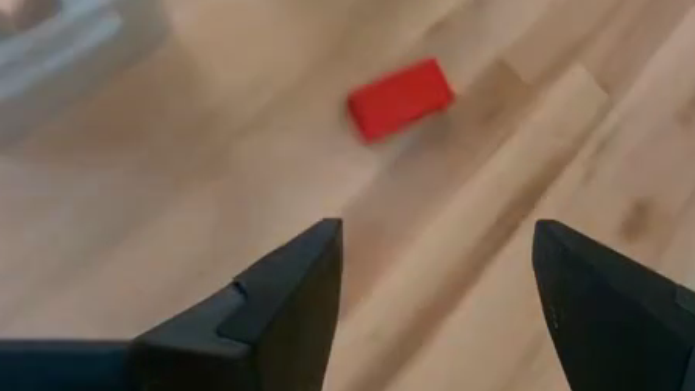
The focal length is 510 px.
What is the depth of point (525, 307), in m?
0.312
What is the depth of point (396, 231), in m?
0.294
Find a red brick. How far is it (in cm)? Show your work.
Pixel: (401, 102)
Edge pixels: (354, 122), (446, 76)
Apparent span = √((446 − 354)² + (122 − 76)²) = 103 px
Real span ≈ 6.4 cm
Distance = focal length × real span ÷ apparent span = 510 × 6.4 ÷ 103 = 31.7 cm
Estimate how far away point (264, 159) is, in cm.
27.7
